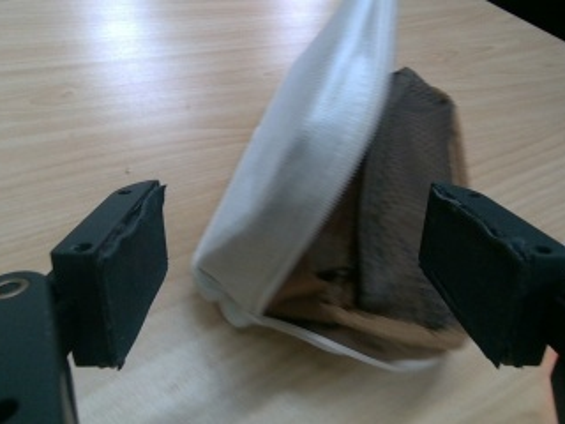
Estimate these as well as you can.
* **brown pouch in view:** Y
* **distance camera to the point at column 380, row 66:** 11.4 centimeters
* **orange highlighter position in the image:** not in this picture
